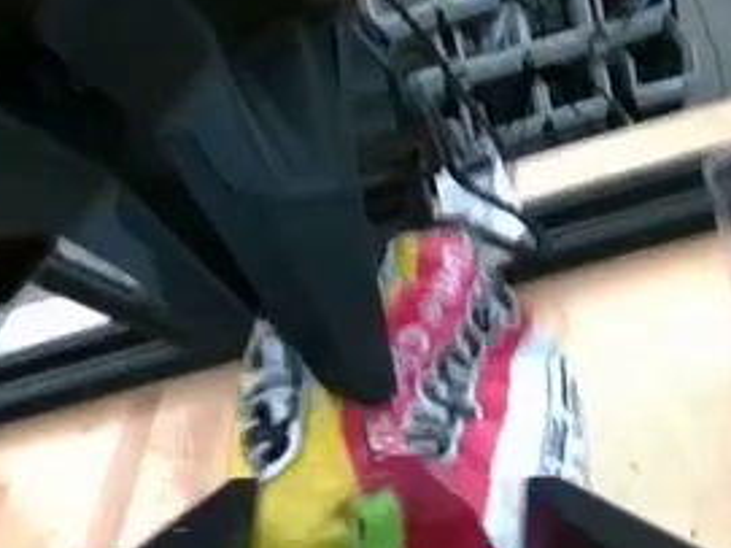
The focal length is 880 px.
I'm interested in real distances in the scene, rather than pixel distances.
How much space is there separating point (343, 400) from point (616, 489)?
1.001 feet

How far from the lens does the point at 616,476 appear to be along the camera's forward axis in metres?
0.39

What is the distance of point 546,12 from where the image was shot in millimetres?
2112

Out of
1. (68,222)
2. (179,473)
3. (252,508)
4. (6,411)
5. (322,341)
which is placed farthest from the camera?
(6,411)

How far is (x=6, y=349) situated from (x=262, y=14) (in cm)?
58.5

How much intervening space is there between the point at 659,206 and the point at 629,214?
18 mm

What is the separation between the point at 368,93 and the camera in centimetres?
50.1

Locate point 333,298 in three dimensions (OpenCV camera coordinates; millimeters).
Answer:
(-5, 4, 128)

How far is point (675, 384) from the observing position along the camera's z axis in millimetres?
435

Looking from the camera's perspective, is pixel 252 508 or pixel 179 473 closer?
pixel 252 508

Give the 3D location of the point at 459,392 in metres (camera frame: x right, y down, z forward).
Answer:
(0.012, 0.016, 0.116)

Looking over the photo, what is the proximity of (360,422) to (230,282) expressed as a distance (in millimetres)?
42

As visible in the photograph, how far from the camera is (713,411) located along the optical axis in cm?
41.2

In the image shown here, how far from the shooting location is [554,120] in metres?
2.18

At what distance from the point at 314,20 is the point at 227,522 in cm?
9.7

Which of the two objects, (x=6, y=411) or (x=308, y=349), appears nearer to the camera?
(x=308, y=349)

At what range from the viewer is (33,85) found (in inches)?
5.74

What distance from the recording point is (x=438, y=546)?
9.4 cm

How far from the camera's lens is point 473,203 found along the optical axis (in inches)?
22.43

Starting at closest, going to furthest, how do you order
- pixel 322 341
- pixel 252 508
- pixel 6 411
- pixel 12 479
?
pixel 252 508, pixel 322 341, pixel 12 479, pixel 6 411

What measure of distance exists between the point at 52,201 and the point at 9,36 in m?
0.03

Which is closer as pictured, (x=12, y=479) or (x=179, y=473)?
(x=179, y=473)

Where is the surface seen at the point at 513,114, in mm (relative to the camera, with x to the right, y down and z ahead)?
(357, -382, 2205)
